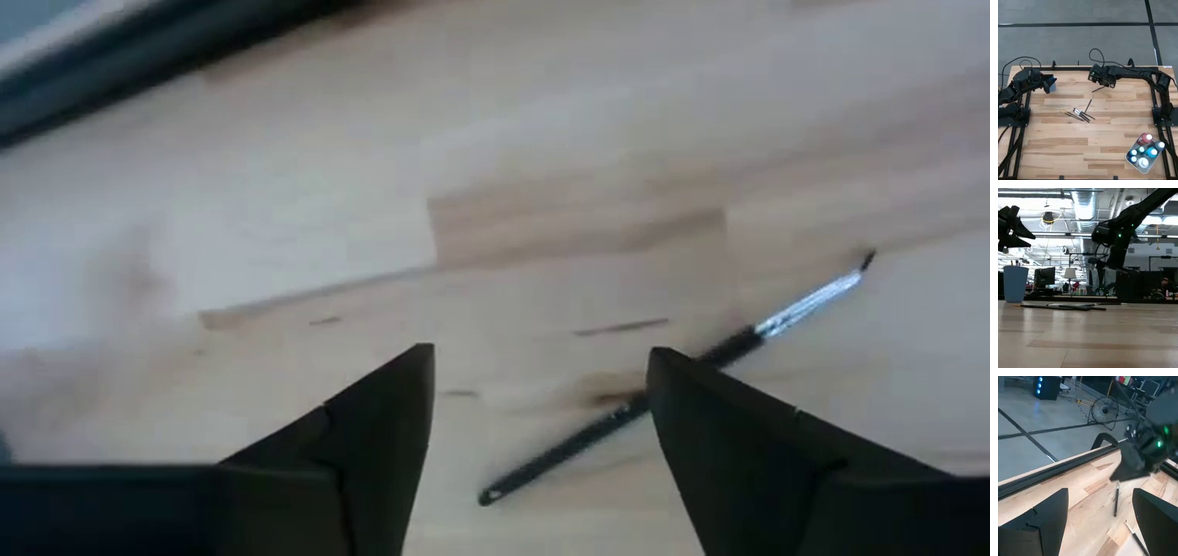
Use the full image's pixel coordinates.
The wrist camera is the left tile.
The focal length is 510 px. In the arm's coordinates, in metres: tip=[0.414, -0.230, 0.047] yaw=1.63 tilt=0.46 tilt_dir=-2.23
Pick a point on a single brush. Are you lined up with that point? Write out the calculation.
Single brush: pixel (600, 429)
Going straight down, the gripper lands at: (588, 329)
Gap right in the picture ≈ 0.004 m
Gap up in the picture ≈ -0.032 m
Picture right, in the arm's axes = (cos(yaw), sin(yaw)) = (cos(1.63), sin(1.63)) = (-0.059, 0.998)
Picture up, in the arm's axes = (-sin(yaw), cos(yaw)) = (-0.998, -0.059)
Move = gap right × picture right + gap up × picture up = 0.004 × (-0.059, 0.998) + (-0.032) × (-0.998, -0.059) = (0.032, 0.006) m
New position = tip + move = (0.414, -0.230) + (0.032, 0.006) = (0.446, -0.224) m
Length of the move = √(0.032² + 0.006²) = 0.033 m
Lined up (within 0.02 m)? 0.033 ≥ 0.02, so no
